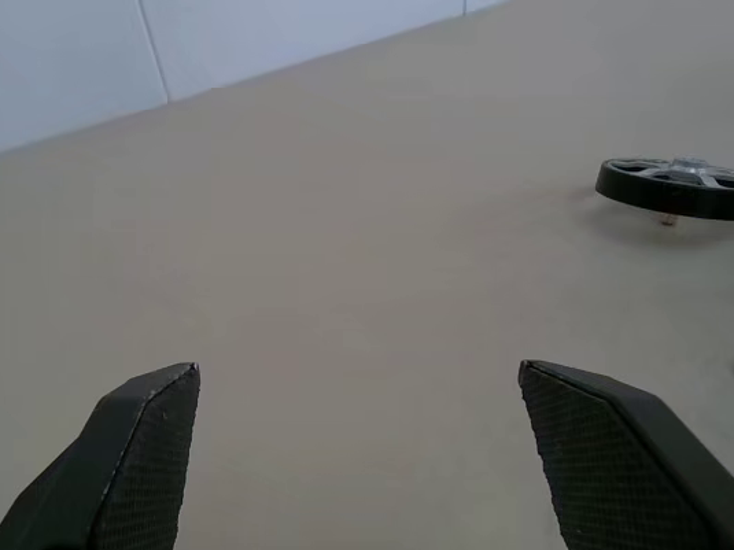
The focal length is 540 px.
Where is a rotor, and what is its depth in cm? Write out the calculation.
Location: (668, 187)
Edge pixels: (666, 159), (666, 224)
Span in pixels = 224 - 159 = 65 px
Real span ≈ 3.2 cm
Depth = focal length * real span / span in pixels = 540 * 3.2 / 65 = 26.6 cm
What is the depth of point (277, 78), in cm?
57.9
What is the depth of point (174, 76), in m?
0.574
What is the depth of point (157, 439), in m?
0.077
